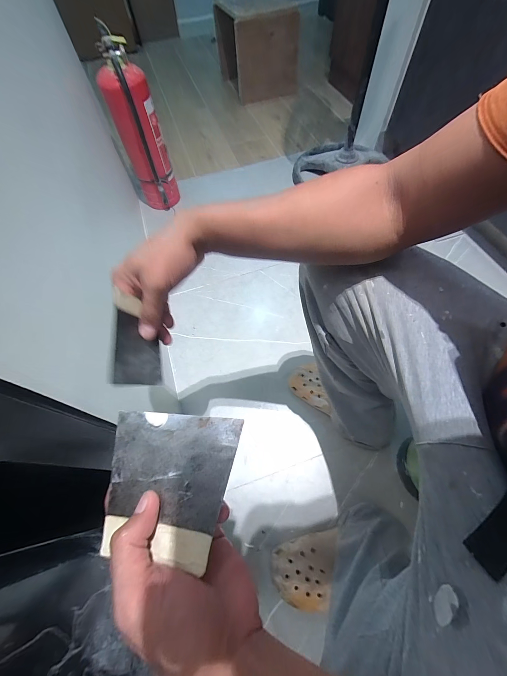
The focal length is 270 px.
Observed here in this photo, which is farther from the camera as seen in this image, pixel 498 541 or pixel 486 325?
pixel 486 325

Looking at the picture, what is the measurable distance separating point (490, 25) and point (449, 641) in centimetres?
124.0

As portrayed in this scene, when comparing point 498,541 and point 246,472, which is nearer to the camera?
point 498,541

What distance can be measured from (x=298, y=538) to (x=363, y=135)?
4.664 feet

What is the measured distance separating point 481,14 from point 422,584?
124.8 centimetres

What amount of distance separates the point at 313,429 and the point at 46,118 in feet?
4.317

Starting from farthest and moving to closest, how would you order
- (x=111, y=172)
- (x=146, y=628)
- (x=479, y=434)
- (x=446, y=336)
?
(x=111, y=172) → (x=446, y=336) → (x=479, y=434) → (x=146, y=628)

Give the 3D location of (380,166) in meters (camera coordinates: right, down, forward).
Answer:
(0.129, -0.174, 0.274)

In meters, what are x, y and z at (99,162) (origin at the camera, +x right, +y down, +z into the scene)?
(-0.607, -0.690, 1.061)

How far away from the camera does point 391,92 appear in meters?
1.001

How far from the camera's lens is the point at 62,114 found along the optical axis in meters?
0.911

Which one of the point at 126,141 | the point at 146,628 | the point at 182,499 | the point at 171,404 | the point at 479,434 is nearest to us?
the point at 146,628

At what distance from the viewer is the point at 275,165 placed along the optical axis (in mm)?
1190

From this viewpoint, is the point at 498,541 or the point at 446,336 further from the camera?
the point at 446,336

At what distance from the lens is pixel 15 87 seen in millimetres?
832

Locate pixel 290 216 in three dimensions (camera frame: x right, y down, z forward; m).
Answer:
(0.040, -0.129, 0.285)

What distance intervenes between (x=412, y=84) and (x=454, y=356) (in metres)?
1.149

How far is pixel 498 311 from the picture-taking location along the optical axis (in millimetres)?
325

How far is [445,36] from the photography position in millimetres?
794

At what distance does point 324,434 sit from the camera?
0.669m

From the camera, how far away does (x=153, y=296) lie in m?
0.291

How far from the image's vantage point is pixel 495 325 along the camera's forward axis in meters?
0.320

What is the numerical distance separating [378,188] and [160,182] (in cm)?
97.7
